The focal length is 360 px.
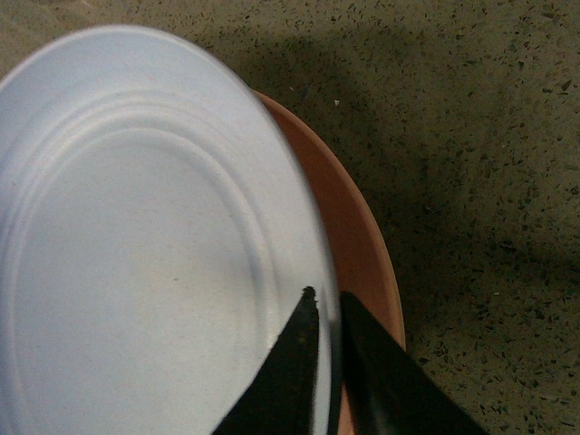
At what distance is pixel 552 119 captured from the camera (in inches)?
5.09

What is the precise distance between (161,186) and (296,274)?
0.220ft

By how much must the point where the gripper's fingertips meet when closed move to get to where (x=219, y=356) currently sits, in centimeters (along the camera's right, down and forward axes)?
(-3.2, 2.4, 2.4)

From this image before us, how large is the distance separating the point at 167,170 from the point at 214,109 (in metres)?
0.033

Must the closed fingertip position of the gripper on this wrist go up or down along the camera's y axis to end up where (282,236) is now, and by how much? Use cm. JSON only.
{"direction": "up", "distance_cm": 1.8}

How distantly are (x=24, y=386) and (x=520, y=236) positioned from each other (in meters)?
0.219

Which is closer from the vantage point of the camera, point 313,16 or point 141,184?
point 141,184

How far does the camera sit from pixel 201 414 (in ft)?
0.408

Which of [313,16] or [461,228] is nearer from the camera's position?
[461,228]

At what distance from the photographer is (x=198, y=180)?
0.136 meters

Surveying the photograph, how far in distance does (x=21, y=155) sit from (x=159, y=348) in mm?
122

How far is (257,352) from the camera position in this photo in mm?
119

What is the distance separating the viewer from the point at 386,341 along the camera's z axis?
7.7 cm

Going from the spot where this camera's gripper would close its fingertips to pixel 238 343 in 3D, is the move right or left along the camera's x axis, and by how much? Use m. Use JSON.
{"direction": "left", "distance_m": 0.025}

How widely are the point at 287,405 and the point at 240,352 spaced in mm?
64

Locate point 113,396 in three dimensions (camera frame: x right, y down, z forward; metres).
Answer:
(-0.070, 0.069, 0.141)

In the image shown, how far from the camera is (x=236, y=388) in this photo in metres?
0.120

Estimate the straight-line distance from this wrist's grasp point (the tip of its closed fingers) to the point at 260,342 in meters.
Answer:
0.031

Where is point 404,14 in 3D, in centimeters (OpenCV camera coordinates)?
(5.1, -9.3, 16.0)

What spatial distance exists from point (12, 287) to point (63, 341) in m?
0.045

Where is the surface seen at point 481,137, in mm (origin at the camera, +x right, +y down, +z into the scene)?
(74, -33, 138)

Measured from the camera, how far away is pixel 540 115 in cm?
13.1

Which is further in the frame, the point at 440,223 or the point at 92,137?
the point at 92,137

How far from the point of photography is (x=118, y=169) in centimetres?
15.4

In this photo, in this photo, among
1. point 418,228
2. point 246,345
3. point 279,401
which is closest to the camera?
point 279,401

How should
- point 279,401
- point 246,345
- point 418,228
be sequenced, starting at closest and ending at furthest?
1. point 279,401
2. point 246,345
3. point 418,228

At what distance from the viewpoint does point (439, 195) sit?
0.465ft
